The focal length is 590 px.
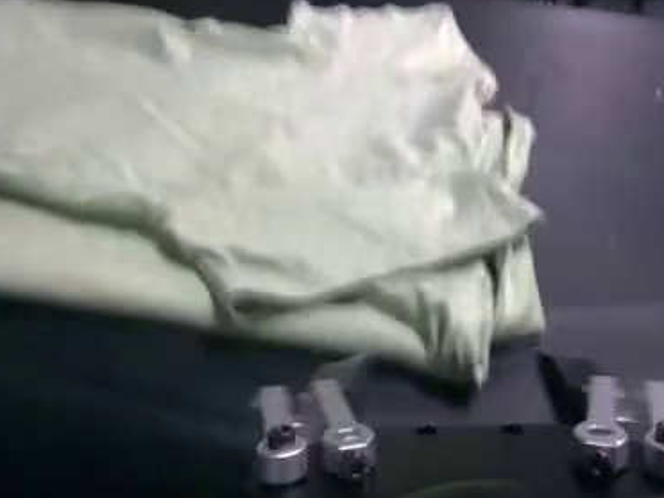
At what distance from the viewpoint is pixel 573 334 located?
12.98 inches

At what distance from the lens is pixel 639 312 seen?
342mm

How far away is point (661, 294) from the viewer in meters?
0.355

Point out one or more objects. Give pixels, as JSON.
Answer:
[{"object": "shirt", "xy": [212, 160]}]

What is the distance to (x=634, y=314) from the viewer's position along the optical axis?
34.1cm

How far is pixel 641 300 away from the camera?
35.1 cm
